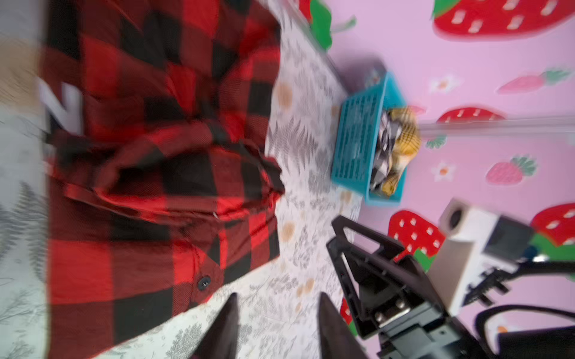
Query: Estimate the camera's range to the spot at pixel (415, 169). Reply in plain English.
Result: About 647 millimetres from the camera.
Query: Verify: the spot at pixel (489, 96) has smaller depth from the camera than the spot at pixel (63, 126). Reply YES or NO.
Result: NO
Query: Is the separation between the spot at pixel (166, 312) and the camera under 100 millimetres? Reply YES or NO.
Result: NO
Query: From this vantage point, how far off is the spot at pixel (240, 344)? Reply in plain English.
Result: I'd say 342 millimetres.
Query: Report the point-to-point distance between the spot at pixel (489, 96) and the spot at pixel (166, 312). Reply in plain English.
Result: roughly 719 millimetres
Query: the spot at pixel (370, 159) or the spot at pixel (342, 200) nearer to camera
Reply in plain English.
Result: The spot at pixel (370, 159) sits closer.
